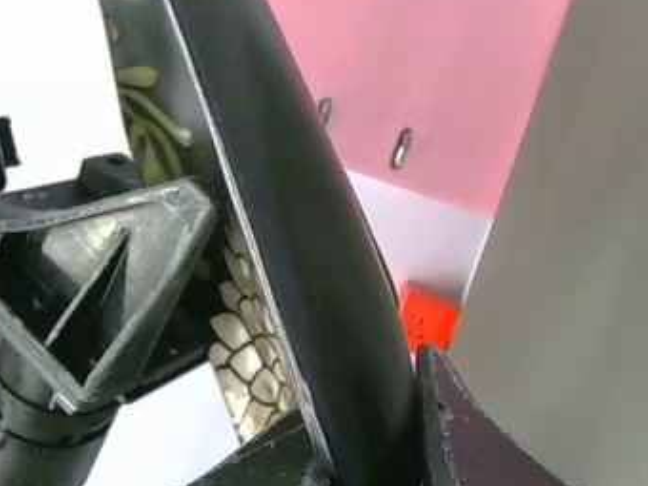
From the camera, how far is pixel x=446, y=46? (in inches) About 26.8 inches from the camera.
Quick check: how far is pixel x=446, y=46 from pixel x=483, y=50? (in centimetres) 3.6 centimetres
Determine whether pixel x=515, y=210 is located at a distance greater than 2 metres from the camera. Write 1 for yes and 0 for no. 0
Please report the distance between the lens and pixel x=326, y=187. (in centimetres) Close to 10.2 centimetres.
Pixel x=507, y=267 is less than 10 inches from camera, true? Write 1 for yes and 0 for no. 0
